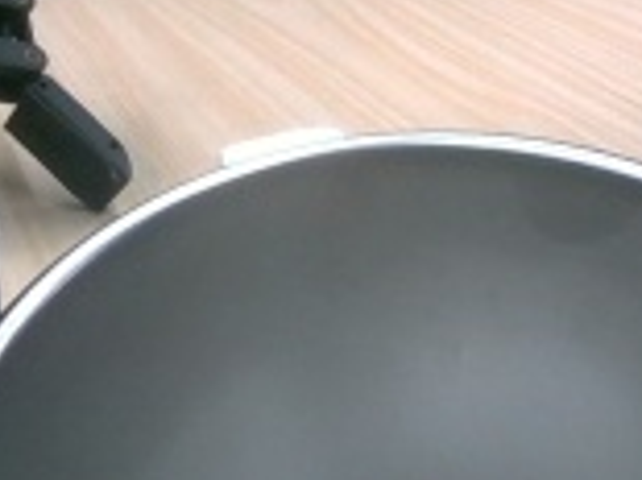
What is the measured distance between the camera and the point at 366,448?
10.4 cm

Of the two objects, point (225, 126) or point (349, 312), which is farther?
point (225, 126)

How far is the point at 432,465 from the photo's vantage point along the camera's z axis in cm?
10.5

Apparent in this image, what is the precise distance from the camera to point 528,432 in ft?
0.325

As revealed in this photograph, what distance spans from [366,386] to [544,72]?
25.1 centimetres

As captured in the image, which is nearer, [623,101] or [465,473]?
[465,473]

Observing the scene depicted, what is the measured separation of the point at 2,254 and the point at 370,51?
0.531 feet

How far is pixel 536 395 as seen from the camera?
0.097 meters

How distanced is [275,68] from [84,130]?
0.331 feet

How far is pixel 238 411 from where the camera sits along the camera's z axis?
96 millimetres

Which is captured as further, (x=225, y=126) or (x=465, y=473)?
(x=225, y=126)

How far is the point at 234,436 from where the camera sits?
0.096m

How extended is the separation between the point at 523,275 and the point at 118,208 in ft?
0.679

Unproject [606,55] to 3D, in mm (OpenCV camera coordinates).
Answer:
(108, -70, 336)

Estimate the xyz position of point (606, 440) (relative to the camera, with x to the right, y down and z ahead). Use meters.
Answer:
(0.030, 0.021, 0.095)

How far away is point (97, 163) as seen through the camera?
271 mm

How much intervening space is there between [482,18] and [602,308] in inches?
11.71

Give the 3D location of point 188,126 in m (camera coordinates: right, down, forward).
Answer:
(-0.047, -0.040, 0.316)

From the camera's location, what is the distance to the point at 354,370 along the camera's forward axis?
10.0cm

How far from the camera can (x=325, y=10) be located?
1.261 feet
